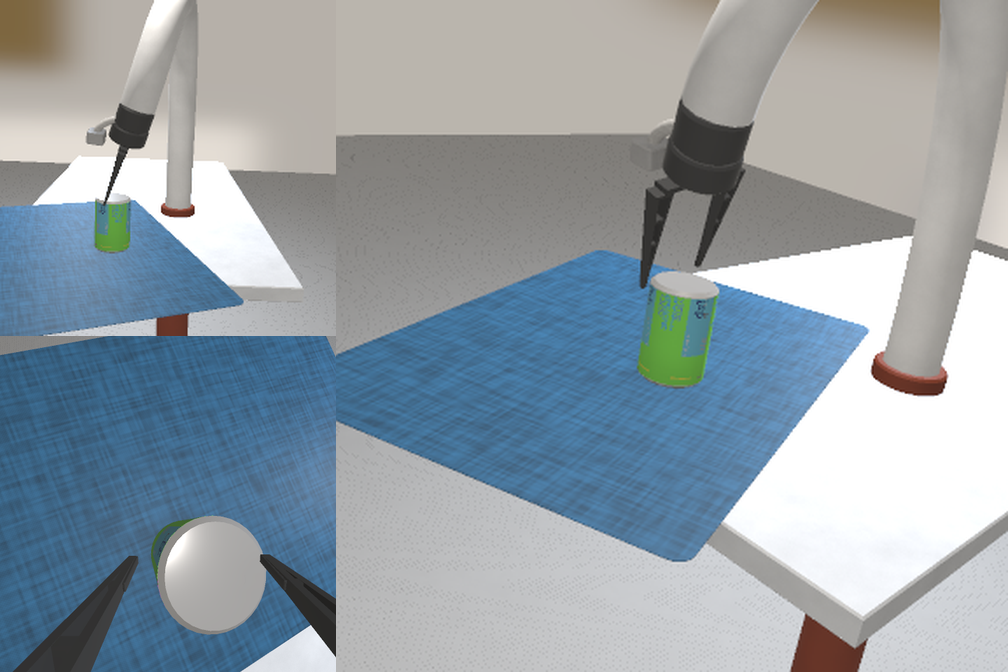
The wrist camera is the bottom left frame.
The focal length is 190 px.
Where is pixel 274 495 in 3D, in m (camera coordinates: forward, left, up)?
(0.251, -0.145, 0.012)

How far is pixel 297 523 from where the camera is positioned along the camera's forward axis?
25.0 centimetres

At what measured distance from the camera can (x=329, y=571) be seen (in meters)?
0.248

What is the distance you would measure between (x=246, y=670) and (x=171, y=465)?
0.853 feet

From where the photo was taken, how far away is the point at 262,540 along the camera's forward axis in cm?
24.1

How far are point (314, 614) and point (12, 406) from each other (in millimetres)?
310

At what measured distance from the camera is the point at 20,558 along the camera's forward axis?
8.14 inches

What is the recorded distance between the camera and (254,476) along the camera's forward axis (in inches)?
9.86

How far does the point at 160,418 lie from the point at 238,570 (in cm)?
20.1

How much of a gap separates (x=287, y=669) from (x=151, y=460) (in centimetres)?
30.5

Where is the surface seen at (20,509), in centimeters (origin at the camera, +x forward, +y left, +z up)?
(21.2, 15.4, -0.5)

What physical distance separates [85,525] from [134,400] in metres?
0.162

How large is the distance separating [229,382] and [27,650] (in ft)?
1.278

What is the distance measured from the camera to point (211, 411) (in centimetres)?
25.3

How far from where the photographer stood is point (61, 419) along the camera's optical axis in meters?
0.228

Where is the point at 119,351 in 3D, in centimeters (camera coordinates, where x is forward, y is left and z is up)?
(24.7, 6.1, 19.2)

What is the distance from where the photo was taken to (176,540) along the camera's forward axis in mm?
119

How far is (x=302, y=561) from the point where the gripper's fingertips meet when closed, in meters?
0.212

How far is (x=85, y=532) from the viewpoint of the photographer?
0.217m
